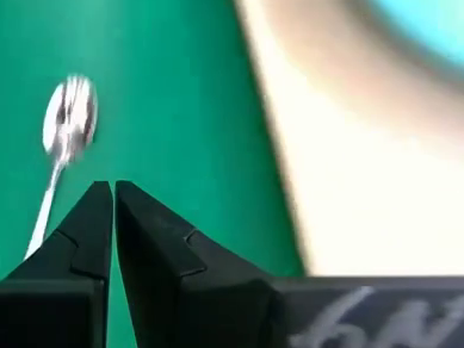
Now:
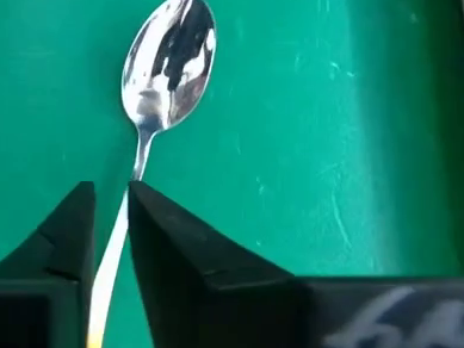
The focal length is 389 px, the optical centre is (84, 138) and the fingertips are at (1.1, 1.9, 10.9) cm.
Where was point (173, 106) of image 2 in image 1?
[72, 142]
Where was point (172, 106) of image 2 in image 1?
[72, 142]
